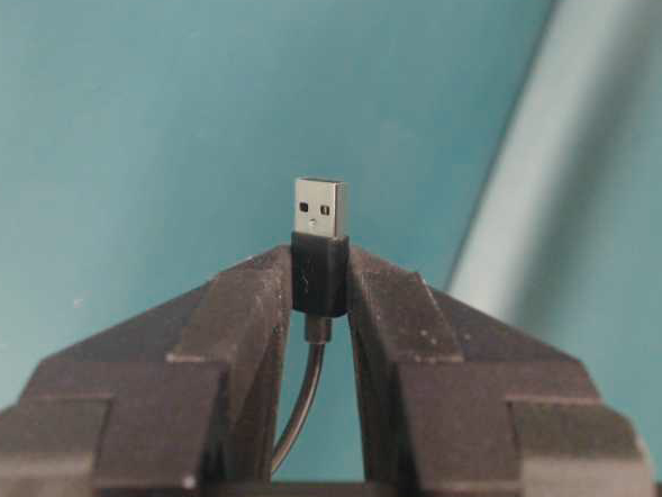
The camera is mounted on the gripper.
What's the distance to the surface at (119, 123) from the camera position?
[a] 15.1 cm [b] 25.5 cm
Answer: [b] 25.5 cm
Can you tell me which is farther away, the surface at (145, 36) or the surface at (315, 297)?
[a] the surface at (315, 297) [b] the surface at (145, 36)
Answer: [b] the surface at (145, 36)
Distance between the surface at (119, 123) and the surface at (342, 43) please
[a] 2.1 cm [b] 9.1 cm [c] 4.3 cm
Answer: [b] 9.1 cm
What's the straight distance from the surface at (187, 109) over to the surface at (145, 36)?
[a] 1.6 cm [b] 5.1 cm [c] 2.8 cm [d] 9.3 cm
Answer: [c] 2.8 cm
